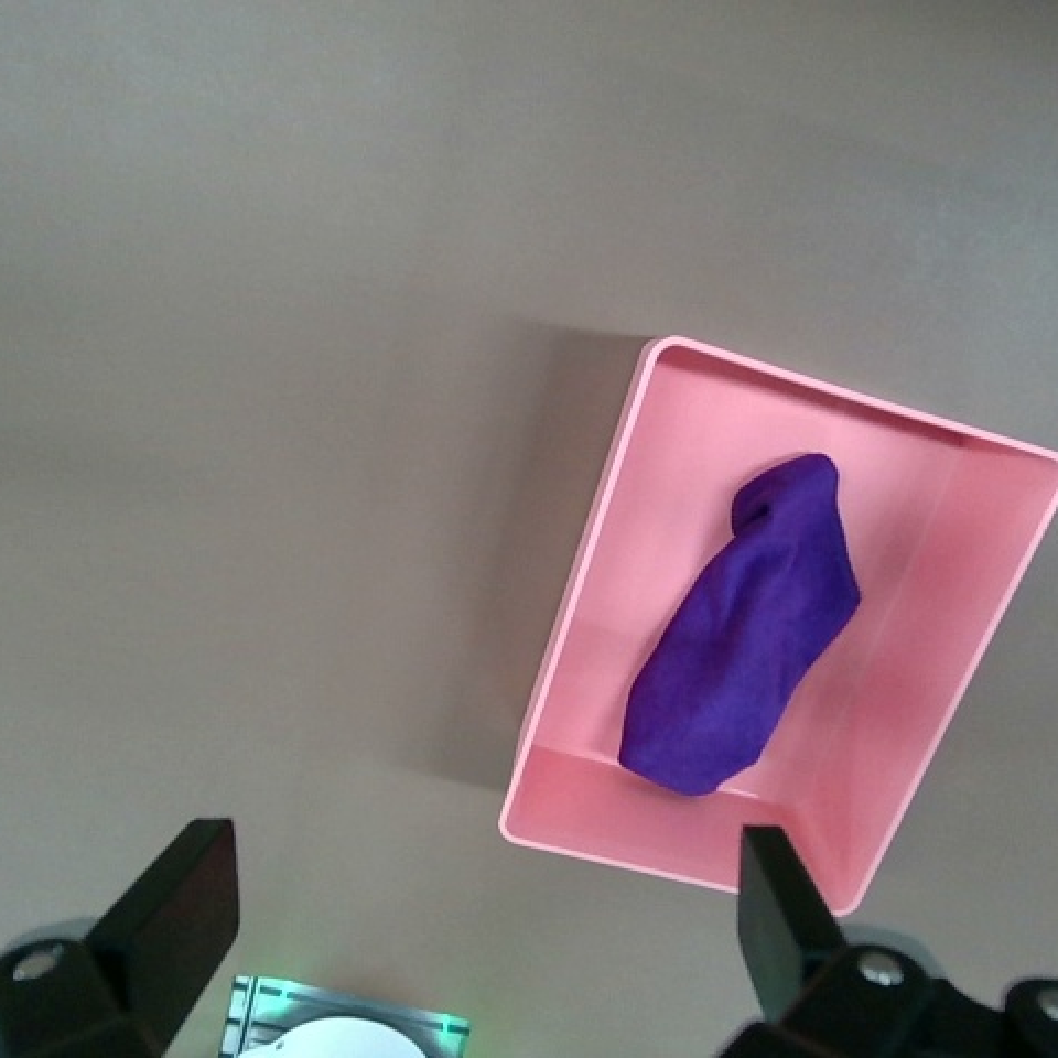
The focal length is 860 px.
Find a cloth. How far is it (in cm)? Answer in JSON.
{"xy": [748, 627], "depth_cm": 56.1}
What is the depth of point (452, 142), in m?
0.493
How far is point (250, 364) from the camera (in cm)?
53.2
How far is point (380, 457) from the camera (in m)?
0.551
